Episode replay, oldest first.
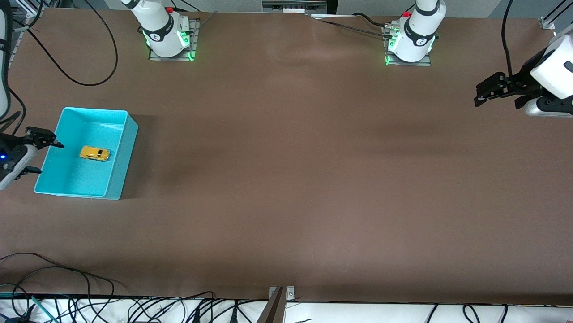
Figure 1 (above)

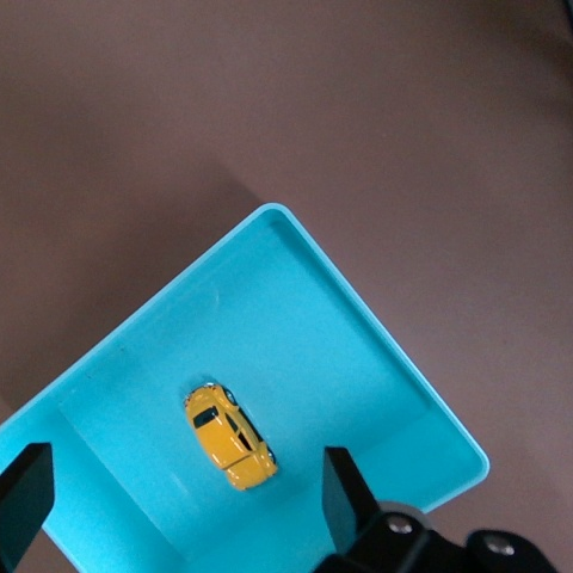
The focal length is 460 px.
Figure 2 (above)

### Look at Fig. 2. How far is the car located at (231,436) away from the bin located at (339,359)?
119 millimetres.

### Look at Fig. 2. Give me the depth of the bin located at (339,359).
417 millimetres.

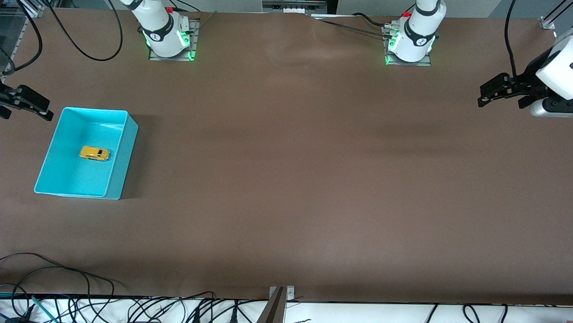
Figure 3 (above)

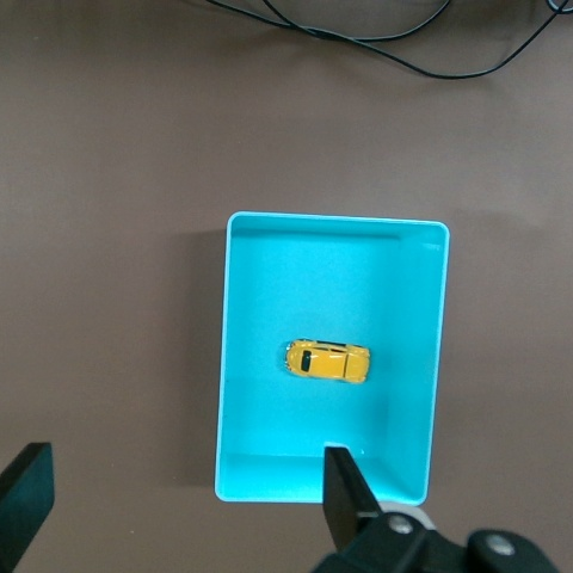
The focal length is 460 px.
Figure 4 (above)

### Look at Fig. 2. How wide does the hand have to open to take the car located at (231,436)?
48 millimetres.

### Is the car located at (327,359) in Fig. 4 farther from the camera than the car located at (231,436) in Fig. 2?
Yes.

